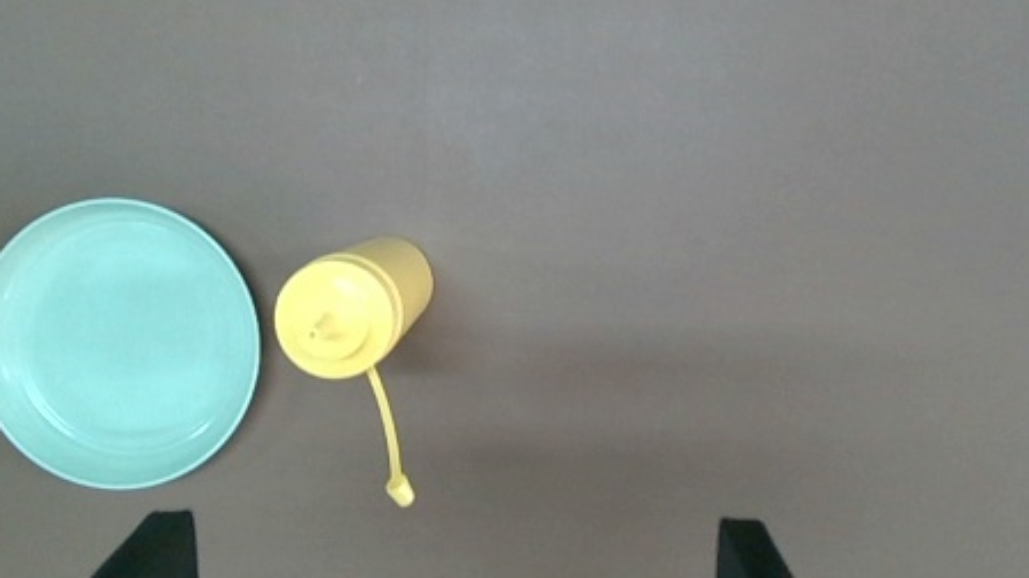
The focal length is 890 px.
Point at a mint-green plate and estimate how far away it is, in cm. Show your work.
Position in the image: (113, 315)
Endpoints: (114, 200), (114, 487)
Apparent span = 487 - 200 = 287 px
Physical span ≈ 19.7 cm
Depth = focal length · physical span / apparent span = 890 · 19.7 / 287 = 61.1 cm
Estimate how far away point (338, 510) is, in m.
0.623
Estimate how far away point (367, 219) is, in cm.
61.4
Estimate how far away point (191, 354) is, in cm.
61.3
